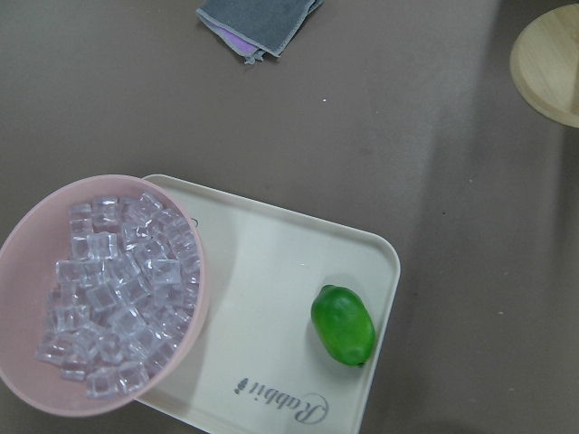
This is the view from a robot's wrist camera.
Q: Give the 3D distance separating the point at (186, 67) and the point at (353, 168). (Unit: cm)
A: 25.5 centimetres
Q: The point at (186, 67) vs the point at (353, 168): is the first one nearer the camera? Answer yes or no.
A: no
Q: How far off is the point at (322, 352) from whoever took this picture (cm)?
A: 39.3 centimetres
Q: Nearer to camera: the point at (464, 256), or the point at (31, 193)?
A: the point at (464, 256)
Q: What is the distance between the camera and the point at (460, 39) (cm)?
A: 47.7 centimetres
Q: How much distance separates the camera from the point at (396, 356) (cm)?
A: 38.2 centimetres
